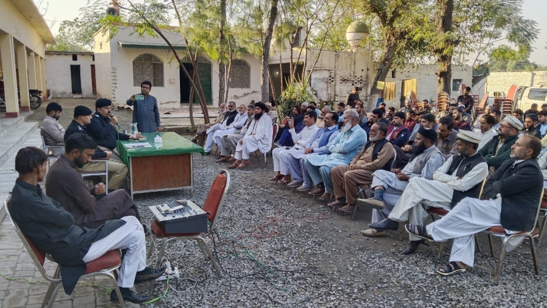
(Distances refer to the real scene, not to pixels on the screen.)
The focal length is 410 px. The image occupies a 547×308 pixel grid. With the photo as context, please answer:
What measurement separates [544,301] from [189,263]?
315 centimetres

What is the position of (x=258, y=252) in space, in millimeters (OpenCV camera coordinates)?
(-165, 1053, 4348)

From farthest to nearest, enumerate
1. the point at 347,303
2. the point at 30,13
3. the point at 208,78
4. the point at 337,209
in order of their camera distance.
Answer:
the point at 208,78 > the point at 30,13 > the point at 337,209 > the point at 347,303

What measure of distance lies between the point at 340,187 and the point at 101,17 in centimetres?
799

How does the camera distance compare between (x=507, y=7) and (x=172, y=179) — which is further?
(x=507, y=7)

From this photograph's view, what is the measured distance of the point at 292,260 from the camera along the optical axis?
4.17 m

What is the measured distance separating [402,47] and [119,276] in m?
16.2

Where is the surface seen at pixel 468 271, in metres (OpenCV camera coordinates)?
(1.88, 1.13, 3.92)

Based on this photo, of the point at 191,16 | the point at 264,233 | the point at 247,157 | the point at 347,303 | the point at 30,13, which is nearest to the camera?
the point at 347,303

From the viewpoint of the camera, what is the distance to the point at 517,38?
15.0 m

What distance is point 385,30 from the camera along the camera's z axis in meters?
17.2

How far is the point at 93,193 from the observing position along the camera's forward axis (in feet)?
12.3

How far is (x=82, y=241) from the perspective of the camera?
9.26 ft

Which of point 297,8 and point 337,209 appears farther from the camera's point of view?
point 297,8

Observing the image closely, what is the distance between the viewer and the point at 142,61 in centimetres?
1900

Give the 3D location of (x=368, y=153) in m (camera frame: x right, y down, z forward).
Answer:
(1.31, 0.00, 5.61)

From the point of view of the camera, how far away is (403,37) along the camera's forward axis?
16.9 meters

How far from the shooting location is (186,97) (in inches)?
870

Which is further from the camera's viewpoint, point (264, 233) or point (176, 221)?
point (264, 233)

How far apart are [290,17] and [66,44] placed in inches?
1786

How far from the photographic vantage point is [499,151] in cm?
570

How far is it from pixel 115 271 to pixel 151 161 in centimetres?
295

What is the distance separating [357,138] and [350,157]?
1.03 ft
